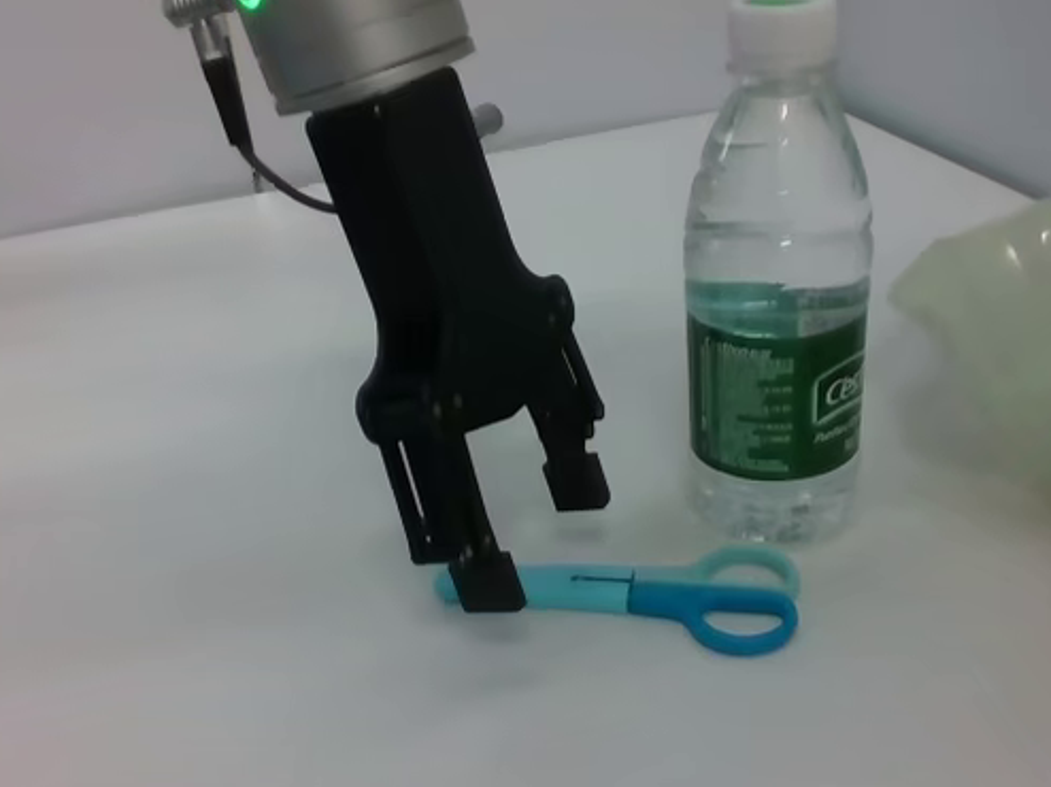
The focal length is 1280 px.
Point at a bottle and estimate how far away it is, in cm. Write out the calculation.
Pixel: (781, 211)
Opposite edges: (686, 266), (869, 266)
Size in the image = 869 - 686 = 183 px
True size ≈ 5.8 cm
Distance = focal length × true size / size in the image = 1280 × 5.8 / 183 = 40.6 cm
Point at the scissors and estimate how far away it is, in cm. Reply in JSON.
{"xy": [677, 594], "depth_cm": 42.5}
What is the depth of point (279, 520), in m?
0.489
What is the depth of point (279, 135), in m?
0.823
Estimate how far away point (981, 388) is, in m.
0.497
